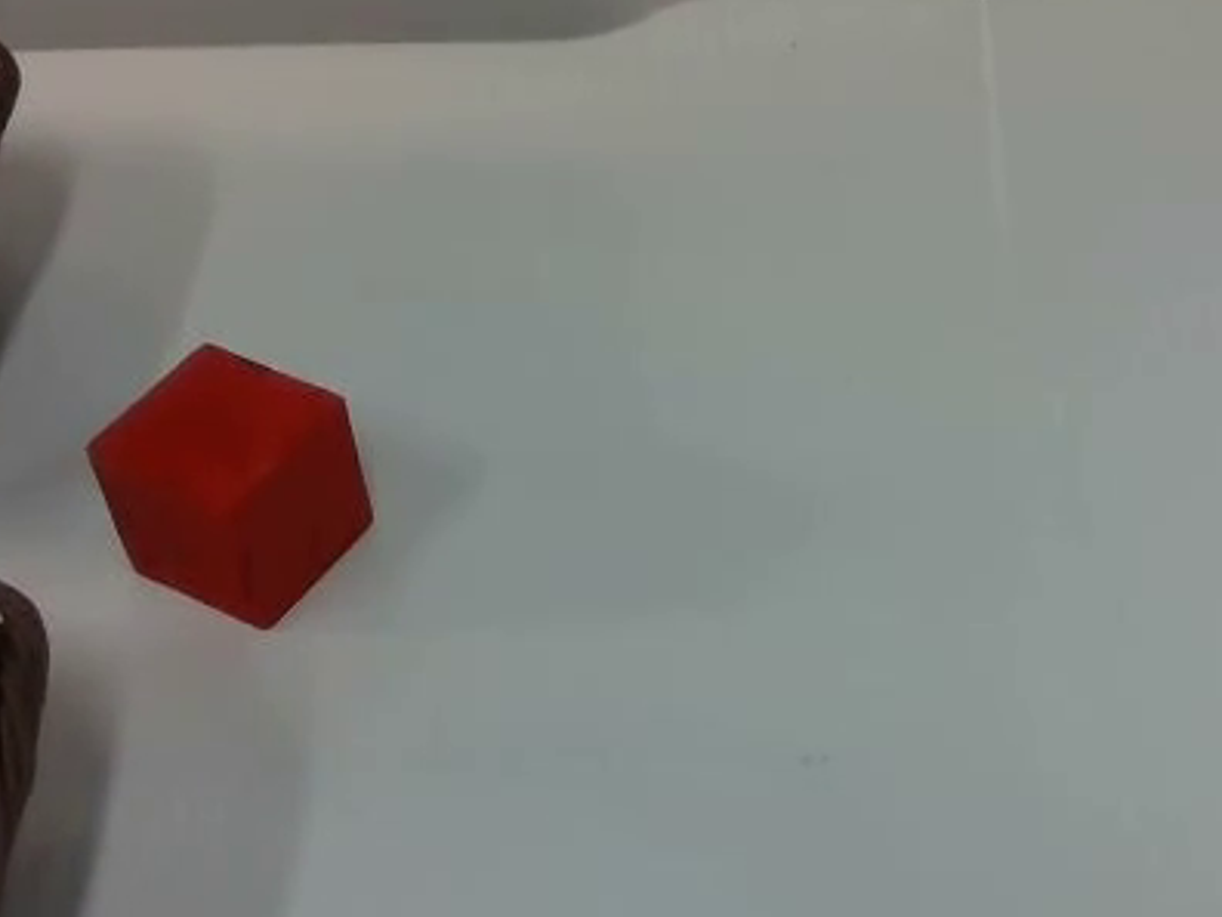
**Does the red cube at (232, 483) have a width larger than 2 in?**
yep

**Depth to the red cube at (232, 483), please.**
19.5 in

